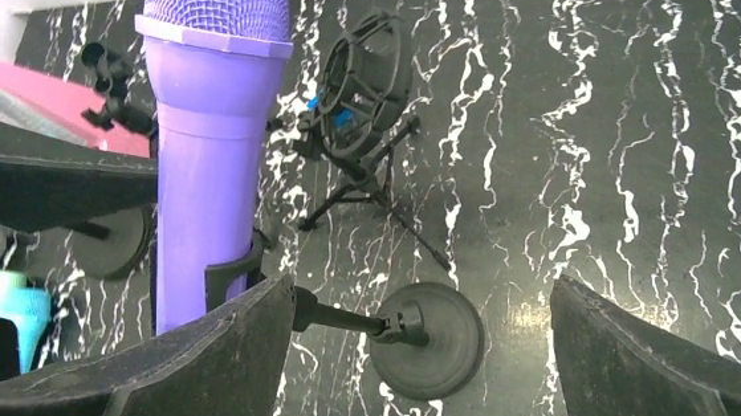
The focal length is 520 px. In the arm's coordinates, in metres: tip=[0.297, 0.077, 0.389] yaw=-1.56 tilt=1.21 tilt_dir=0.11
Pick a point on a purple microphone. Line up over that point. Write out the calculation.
Purple microphone: pixel (214, 24)
Where the gripper would land: (523, 366)
Error right in the image ≈ -0.059 m
Error up in the image ≈ 0.080 m
Image right, in the arm's axes = (cos(yaw), sin(yaw)) = (cos(-1.56), sin(-1.56)) = (0.011, -1.000)
Image up, in the arm's axes = (-sin(yaw), cos(yaw)) = (1.000, 0.011)
Move = error right × image right + error up × image up = -0.059 × (0.011, -1.000) + 0.080 × (1.000, 0.011) = (0.079, 0.060) m
Goal = tip + move = (0.297, 0.077) + (0.079, 0.060) = (0.376, 0.137) m
Distance to move = √(0.079² + 0.060²) = 0.099 m
Already lined up (within 0.02 m)? 0.099 ≥ 0.02, so no
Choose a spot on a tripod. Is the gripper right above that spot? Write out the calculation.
Tripod: pixel (361, 180)
Where the gripper would land: (523, 366)
Error right in the image ≈ -0.136 m
Error up in the image ≈ 0.166 m
Image right, in the arm's axes = (cos(yaw), sin(yaw)) = (cos(-1.56), sin(-1.56)) = (0.011, -1.000)
Image up, in the arm's axes = (-sin(yaw), cos(yaw)) = (1.000, 0.011)
Move = error right × image right + error up × image up = -0.136 × (0.011, -1.000) + 0.166 × (1.000, 0.011) = (0.165, 0.138) m
Goal = tip + move = (0.297, 0.077) + (0.165, 0.138) = (0.462, 0.215) m
Distance to move = √(0.165² + 0.138²) = 0.215 m
Lined up (within 0.02 m)? 0.215 ≥ 0.02, so no
